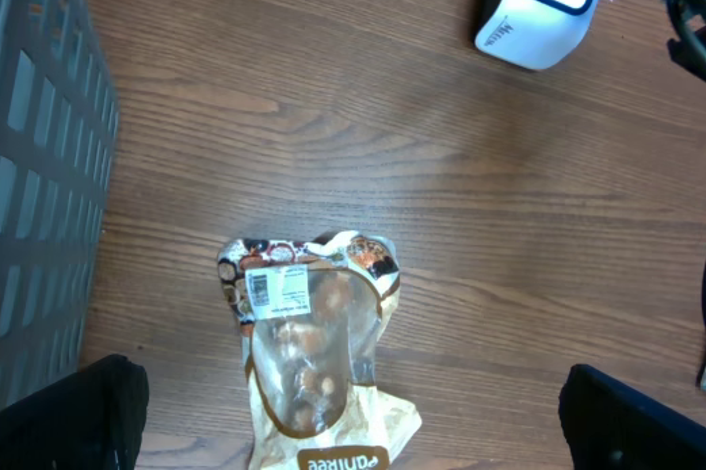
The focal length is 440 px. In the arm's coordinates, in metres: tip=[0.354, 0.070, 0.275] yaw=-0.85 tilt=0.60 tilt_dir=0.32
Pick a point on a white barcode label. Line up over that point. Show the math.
White barcode label: at (277, 285)
Spot straight below the gripper: (263, 300)
Gap right in the picture ≈ 0.009 m
Gap up in the picture ≈ 0.012 m
Picture right, in the arm's axes = (cos(yaw), sin(yaw)) = (cos(-0.85), sin(-0.85)) = (0.660, -0.751)
Picture up, in the arm's axes = (-sin(yaw), cos(yaw)) = (0.751, 0.660)
Move = gap right × picture right + gap up × picture up = 0.009 × (0.660, -0.751) + 0.012 × (0.751, 0.660) = (0.015, 0.001) m
New position = tip + move = (0.354, 0.070) + (0.015, 0.001) = (0.369, 0.071) m
Length of the move = √(0.015² + 0.001²) = 0.015 m
Lined up before moving (within 0.02 m)? 0.015 < 0.02, so yes
